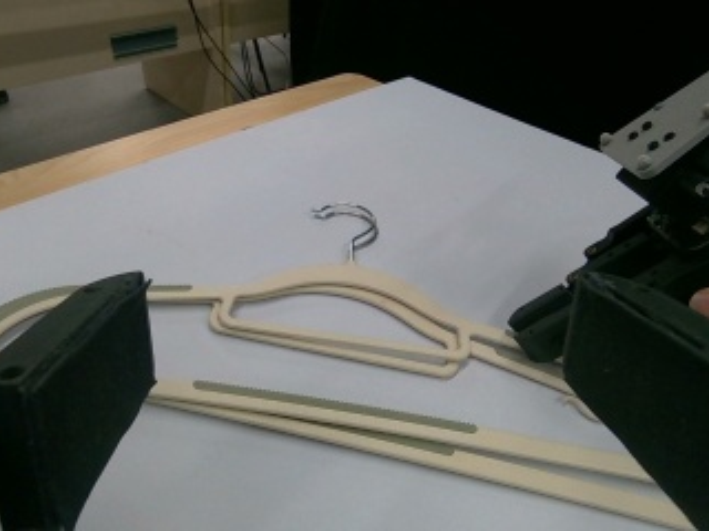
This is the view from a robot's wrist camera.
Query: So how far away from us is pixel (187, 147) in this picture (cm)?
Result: It's roughly 49.8 cm from the lens.
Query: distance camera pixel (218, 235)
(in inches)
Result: Estimated at 14.2 in.
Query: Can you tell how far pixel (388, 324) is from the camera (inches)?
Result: Around 12.4 in.
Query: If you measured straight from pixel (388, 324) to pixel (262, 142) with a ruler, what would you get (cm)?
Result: Best guess: 25.9 cm.
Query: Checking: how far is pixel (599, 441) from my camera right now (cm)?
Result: Pixel (599, 441) sits about 26.9 cm away.
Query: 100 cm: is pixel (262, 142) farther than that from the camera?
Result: no
